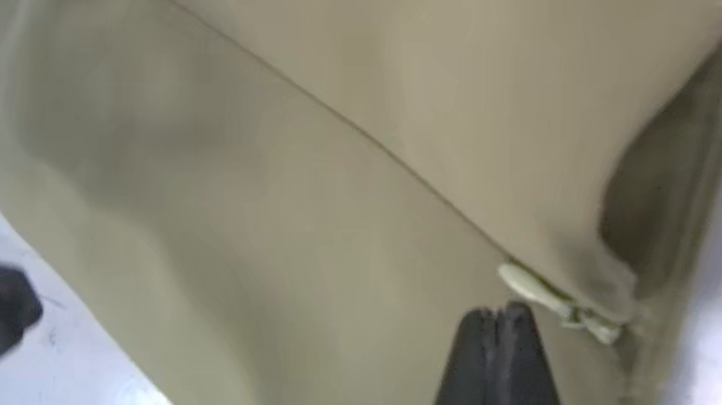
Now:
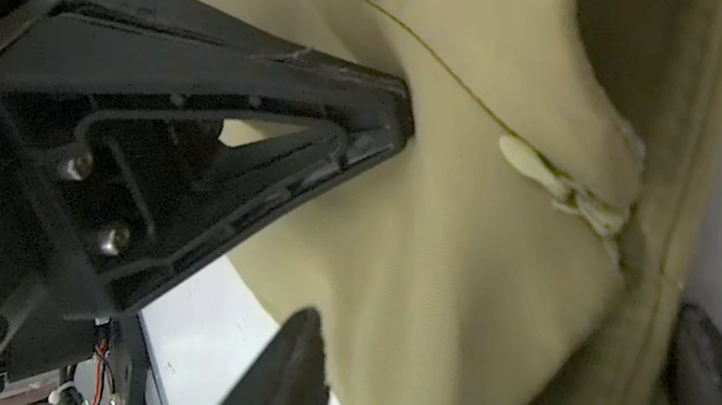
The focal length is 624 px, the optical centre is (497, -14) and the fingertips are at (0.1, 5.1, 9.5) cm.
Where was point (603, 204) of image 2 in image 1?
[604, 320]
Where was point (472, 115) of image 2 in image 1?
[468, 239]
